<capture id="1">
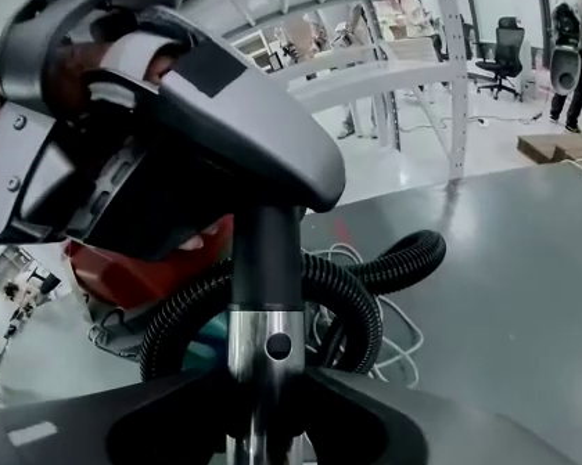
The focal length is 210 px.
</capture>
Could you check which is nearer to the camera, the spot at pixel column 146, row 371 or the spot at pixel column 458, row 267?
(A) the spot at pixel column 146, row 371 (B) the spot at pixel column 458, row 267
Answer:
(A) the spot at pixel column 146, row 371
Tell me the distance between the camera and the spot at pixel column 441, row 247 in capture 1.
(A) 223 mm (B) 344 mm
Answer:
(A) 223 mm
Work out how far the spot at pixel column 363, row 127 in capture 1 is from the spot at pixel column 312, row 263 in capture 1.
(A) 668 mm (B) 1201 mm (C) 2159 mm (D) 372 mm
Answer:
(C) 2159 mm
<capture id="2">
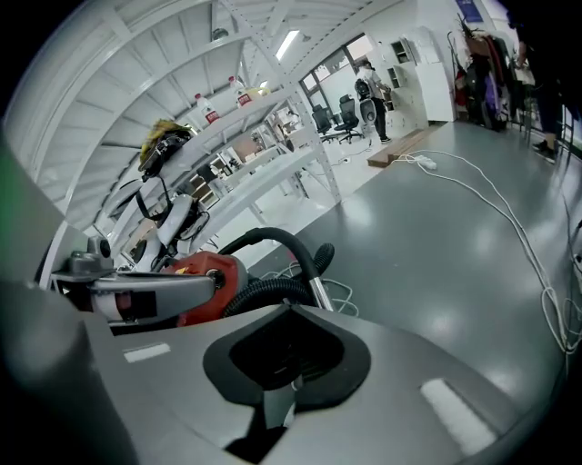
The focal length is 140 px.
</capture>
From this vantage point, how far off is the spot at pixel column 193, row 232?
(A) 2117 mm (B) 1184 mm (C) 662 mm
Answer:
(C) 662 mm
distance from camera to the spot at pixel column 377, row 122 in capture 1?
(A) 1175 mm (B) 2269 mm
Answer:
(A) 1175 mm
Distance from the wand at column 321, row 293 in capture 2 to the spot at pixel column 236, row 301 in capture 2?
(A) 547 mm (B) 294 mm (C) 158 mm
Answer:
(C) 158 mm
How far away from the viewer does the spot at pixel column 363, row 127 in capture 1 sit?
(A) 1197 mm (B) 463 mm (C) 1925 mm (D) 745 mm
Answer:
(C) 1925 mm
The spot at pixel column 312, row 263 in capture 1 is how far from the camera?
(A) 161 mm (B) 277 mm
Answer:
(A) 161 mm
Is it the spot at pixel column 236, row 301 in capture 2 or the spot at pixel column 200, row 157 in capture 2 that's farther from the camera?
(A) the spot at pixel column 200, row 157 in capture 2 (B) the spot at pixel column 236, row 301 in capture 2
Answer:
(A) the spot at pixel column 200, row 157 in capture 2
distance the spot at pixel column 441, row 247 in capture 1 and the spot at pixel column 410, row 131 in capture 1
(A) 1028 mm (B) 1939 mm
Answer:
(B) 1939 mm
